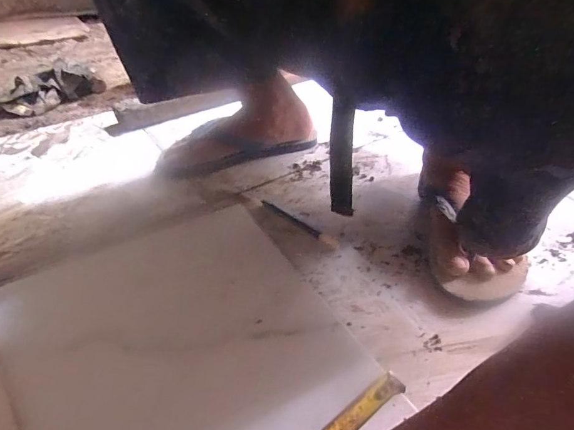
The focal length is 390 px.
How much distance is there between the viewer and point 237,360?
32.6 centimetres

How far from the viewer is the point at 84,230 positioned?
1.616 feet

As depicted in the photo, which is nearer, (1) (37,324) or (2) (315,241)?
(1) (37,324)

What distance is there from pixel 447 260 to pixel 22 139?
0.717 meters

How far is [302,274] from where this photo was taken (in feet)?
1.347

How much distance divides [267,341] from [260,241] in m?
0.141

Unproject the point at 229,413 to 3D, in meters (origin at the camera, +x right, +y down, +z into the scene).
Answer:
(-0.043, 0.151, 0.292)

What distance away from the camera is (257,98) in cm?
54.1

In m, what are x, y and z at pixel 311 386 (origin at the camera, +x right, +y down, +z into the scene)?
(0.020, 0.137, 0.304)

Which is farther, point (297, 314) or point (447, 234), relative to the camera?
point (447, 234)

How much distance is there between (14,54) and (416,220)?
145.0cm

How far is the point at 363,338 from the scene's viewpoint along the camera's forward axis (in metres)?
0.347

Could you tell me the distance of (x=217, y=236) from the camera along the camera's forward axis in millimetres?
472

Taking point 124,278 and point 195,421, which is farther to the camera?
point 124,278

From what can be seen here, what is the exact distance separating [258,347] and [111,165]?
47.5 centimetres

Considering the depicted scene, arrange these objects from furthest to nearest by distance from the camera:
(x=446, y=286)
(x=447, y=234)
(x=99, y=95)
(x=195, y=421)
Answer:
1. (x=99, y=95)
2. (x=447, y=234)
3. (x=446, y=286)
4. (x=195, y=421)

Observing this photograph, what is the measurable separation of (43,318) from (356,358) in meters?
0.295

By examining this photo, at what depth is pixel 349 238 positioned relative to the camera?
0.452 m

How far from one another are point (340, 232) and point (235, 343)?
0.189 m

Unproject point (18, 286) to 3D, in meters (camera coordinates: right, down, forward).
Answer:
(-0.275, 0.074, 0.407)

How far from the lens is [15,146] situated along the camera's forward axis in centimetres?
67.6

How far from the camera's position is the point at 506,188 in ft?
0.930

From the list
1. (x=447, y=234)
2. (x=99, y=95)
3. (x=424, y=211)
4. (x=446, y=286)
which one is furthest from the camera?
(x=99, y=95)
